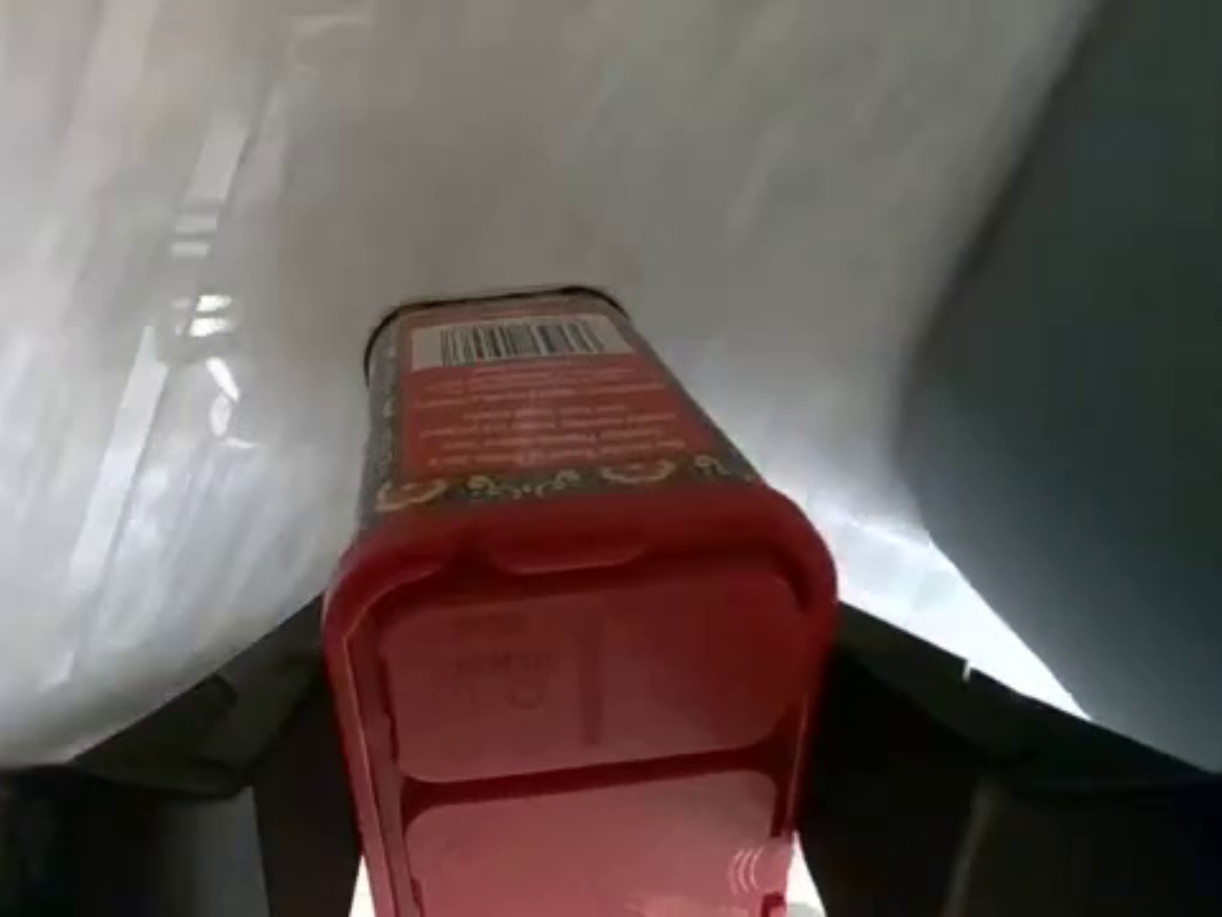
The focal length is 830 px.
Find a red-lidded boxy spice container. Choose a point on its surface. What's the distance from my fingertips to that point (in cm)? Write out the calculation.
Where the fingertips would meet: pixel (577, 604), depth ≈ 10.9 cm
Red-lidded boxy spice container: pixel (579, 620), depth ≈ 6.9 cm
Forward = object depth - fingertip depth = 6.9 - 10.9 = -4.0 cm
Right of the fingertips ≈ -0.4 cm
Down from the fingertips ≈ -0.5 cm
Straight-line distance = √(forward² + right² + down²) = √((-4.0)² + (-0.4)² + (-0.5)²) = 4.1 cm
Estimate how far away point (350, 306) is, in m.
0.168
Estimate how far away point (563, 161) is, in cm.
16.4
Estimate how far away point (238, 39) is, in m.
0.148
